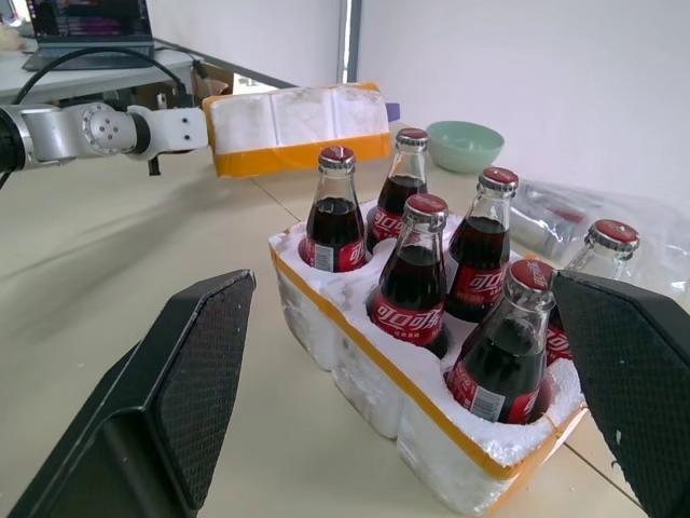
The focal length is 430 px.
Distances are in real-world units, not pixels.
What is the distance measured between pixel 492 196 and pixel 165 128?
369mm

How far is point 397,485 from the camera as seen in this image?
0.302 meters

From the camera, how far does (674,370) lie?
6.4 cm

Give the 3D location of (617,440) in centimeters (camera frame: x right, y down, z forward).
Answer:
(4.9, 3.3, 7.6)

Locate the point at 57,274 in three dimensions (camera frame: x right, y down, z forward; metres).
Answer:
(-0.311, 0.018, 0.456)

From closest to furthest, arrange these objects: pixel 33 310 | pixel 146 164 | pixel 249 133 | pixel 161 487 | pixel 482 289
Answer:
1. pixel 161 487
2. pixel 482 289
3. pixel 33 310
4. pixel 249 133
5. pixel 146 164

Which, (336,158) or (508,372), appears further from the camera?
(336,158)

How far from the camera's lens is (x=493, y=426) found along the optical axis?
0.772 ft

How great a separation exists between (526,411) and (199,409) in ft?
0.747

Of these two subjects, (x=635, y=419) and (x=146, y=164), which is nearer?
(x=635, y=419)

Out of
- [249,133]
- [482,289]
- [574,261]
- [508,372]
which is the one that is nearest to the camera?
[508,372]

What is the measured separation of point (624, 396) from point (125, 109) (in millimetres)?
516

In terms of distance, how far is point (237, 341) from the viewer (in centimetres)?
8.8

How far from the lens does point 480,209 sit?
316 mm

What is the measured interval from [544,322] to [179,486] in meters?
0.206

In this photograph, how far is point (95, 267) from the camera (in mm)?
470

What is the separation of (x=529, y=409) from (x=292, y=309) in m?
0.202

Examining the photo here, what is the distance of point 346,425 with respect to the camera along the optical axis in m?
0.336

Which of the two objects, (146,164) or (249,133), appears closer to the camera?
(249,133)

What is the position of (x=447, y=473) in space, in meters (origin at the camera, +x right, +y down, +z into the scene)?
(0.065, 0.134, 0.265)

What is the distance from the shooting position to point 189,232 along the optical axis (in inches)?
21.10

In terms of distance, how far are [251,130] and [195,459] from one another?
51.3cm

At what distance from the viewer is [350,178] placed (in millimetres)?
323
